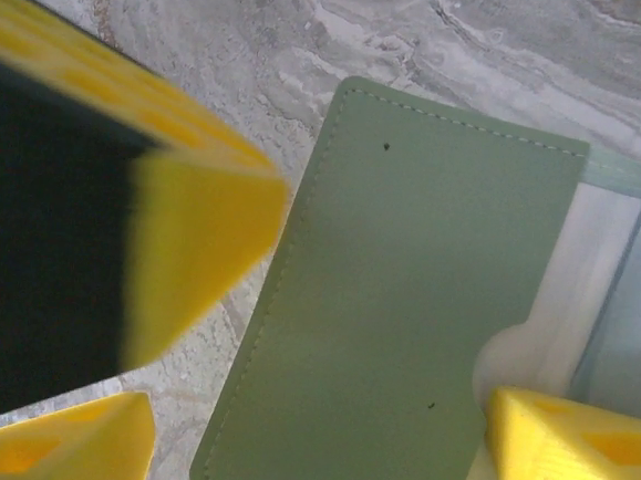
(1) please estimate depth for pixel (360, 162)
[cm] A rough figure will do.
Solution: 11
(2) How far does the camera sit from pixel (200, 418)? [cm] A rough figure will do.
Solution: 14
(3) Work out which of the card holder at pixel (402, 291) and pixel (0, 11) is closer to the camera.
Solution: pixel (0, 11)
